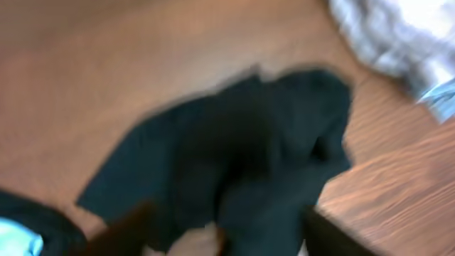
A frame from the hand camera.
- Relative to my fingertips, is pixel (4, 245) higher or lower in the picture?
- lower
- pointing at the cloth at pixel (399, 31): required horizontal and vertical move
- 22 cm to the right / 5 cm up
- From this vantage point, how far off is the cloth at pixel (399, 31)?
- about 30 cm
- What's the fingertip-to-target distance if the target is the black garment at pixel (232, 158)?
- about 25 cm
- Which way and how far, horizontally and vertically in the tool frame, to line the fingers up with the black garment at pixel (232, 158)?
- 1 cm to the right / 12 cm down
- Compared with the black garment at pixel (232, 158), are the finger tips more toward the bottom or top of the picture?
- bottom
